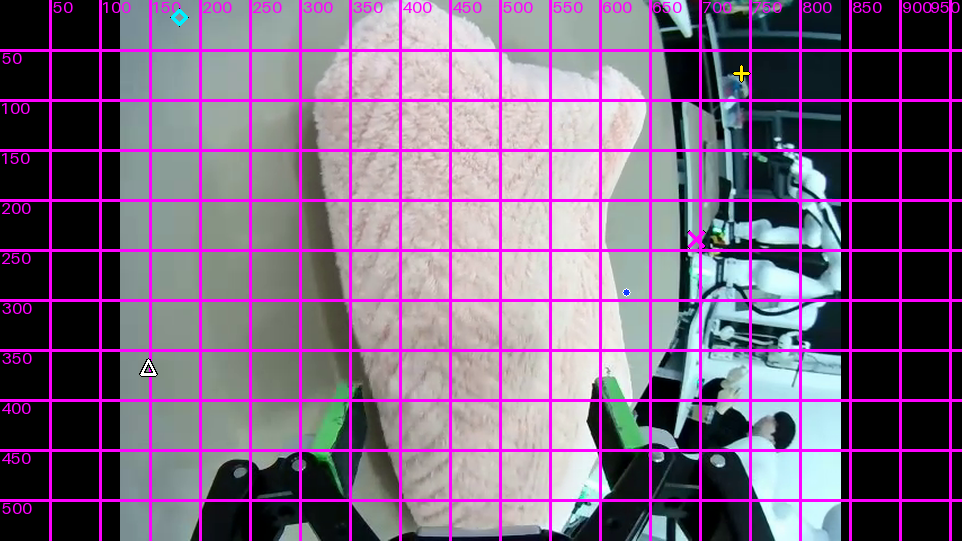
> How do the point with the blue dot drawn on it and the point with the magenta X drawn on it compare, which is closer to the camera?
the point with the blue dot drawn on it
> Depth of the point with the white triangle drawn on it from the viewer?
99 millimeters
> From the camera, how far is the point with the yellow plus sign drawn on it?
2974 millimeters
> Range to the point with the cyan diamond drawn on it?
91 millimeters
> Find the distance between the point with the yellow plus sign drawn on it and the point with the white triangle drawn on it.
4331 millimeters
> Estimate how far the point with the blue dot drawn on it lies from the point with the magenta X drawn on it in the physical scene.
1225 millimeters
